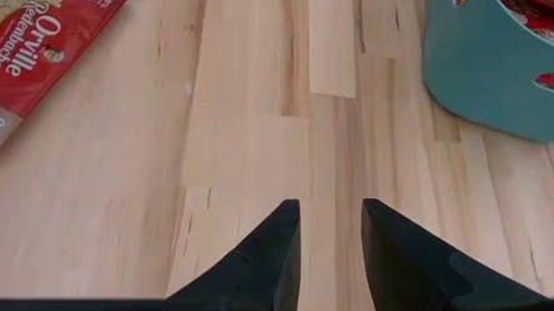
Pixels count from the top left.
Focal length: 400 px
Depth estimate for point [386, 190], please. Use metres.
Approximately 0.311 meters.
distance from camera to point [36, 32] in metres?
It's roughly 0.290 meters from the lens.
Compared with point [550, 222], is point [35, 229] farther from the camera?
No
Please tell me the depth of point [184, 254] as seen from the camera. Use metres.
0.264 meters or so.
What's the distance to point [522, 129] from the camera position in metres?
Its depth is about 0.337 meters.
the depth at point [226, 19] in metres?
The camera is 0.347 meters from point [226, 19].
Calculate the distance from point [226, 19] to point [36, 32]. Use metres.
The distance is about 0.142 meters.
